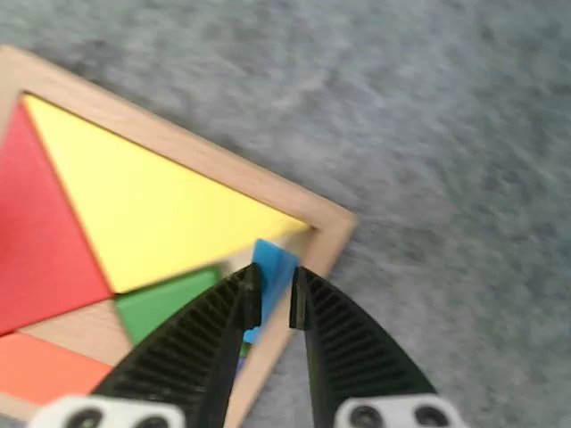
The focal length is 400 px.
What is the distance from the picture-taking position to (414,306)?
6.21 inches

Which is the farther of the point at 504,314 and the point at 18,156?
the point at 504,314

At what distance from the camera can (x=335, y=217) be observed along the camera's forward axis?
14.0 cm

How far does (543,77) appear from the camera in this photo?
0.140 m

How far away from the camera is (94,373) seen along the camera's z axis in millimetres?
150

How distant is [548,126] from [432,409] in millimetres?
116

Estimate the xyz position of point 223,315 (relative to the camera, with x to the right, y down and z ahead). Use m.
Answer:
(-0.015, 0.027, 0.106)

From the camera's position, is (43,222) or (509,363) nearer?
(43,222)

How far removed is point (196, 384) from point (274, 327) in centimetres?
7.0

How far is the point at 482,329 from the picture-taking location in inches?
6.38

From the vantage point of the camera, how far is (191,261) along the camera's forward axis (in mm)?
140

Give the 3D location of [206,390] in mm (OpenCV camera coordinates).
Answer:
(-15, 36, 81)

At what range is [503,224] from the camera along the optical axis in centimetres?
15.2

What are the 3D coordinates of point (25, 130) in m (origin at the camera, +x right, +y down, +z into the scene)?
(-0.079, -0.024, 0.125)

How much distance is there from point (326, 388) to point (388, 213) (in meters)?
0.080

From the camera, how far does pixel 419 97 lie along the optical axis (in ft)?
0.455

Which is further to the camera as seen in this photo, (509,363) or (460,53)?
(509,363)

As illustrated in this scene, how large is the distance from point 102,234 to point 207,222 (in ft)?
0.114

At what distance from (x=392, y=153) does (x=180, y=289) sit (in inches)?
3.44

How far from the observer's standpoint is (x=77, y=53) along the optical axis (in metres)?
0.129
